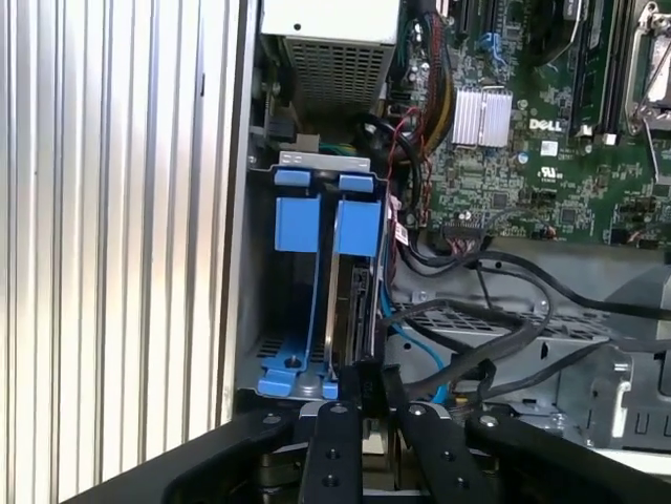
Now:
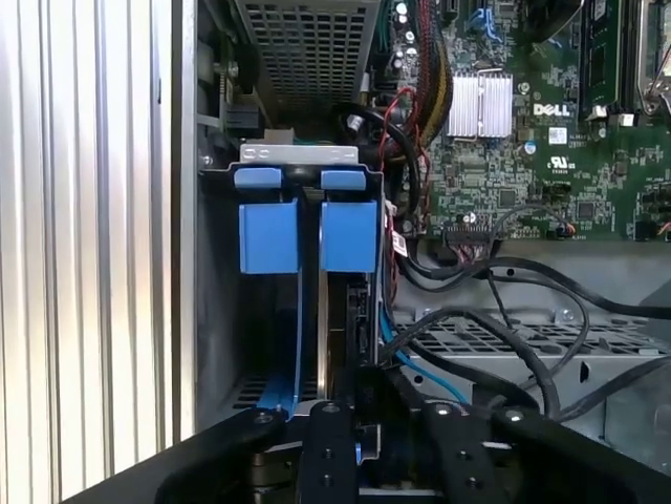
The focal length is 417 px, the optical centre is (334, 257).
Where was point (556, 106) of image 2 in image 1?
[550, 122]
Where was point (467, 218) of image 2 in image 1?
[462, 216]
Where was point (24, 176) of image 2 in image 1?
[84, 153]
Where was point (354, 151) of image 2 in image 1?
[367, 162]
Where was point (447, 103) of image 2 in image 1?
[450, 117]
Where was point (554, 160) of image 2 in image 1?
[544, 169]
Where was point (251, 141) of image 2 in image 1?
[286, 146]
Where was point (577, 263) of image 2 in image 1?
[556, 261]
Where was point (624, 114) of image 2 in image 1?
[607, 134]
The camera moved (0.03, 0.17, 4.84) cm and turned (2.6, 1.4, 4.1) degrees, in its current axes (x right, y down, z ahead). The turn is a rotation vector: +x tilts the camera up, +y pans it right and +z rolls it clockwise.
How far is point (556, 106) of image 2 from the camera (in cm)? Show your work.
In image 1: (550, 122)
Lens distortion: small
Corrected for the turn = (550, 122) rotated by (-2.6, -1.4, -4.1) degrees = (525, 130)
Shift in x = 525 - 556 = -31 px
Pixels from centre = 525 - 334 = 191 px
Depth = (focal length × move right - pixels from centre × move ahead) / shift = (417 × 0.03 - 191 × 4.84) / (-31) = (12.51 - 924.44) / (-31) = -911.93 / (-31) = 29.4 cm
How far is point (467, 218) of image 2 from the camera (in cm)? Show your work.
In image 1: (462, 216)
Lens distortion: small
Corrected for the turn = (462, 216) rotated by (-2.6, -1.4, -4.1) degrees = (448, 227)
Shift in x = 448 - 467 = -19 px
Pixels from centre = 448 - 334 = 114 px
Depth = (focal length × move right - pixels from centre × move ahead) / shift = (417 × 0.03 - 114 × 4.84) / (-19) = (12.51 - 551.76) / (-19) = -539.25 / (-19) = 28.4 cm
